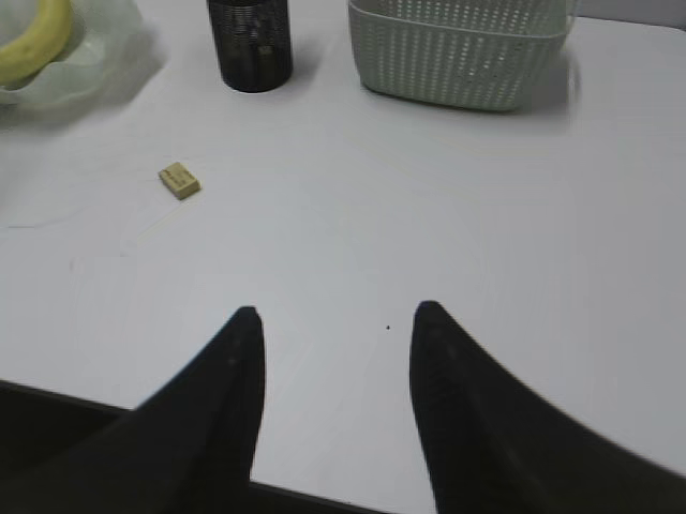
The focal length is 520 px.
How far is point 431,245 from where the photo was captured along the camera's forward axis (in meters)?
0.411

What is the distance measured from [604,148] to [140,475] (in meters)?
0.501

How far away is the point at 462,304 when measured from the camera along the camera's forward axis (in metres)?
0.378

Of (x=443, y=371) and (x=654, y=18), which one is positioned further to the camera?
(x=654, y=18)

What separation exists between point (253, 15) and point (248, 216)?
0.621 feet

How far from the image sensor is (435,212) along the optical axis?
43.2 cm

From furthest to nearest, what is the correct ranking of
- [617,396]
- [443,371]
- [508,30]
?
[508,30]
[617,396]
[443,371]

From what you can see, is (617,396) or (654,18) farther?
(654,18)

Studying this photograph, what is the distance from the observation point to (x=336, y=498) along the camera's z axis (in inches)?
11.86

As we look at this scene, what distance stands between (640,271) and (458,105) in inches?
8.65

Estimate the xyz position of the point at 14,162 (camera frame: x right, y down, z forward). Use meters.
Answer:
(-0.291, -0.066, 0.467)

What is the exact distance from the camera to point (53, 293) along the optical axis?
0.385m

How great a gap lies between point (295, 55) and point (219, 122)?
0.129 metres

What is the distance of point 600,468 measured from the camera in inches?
2.48

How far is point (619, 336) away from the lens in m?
0.363

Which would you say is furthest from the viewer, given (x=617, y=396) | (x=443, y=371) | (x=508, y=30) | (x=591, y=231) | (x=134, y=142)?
(x=508, y=30)

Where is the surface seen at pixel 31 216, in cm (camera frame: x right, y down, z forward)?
(-25.3, -1.7, 42.9)

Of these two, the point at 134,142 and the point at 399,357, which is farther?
the point at 134,142

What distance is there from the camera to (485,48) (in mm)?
445

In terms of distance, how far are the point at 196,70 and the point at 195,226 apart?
0.211m

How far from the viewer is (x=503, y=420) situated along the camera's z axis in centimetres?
7.5

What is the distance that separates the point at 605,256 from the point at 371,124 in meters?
0.232

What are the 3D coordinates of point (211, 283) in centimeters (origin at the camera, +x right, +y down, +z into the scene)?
(-9.9, 3.4, 38.9)
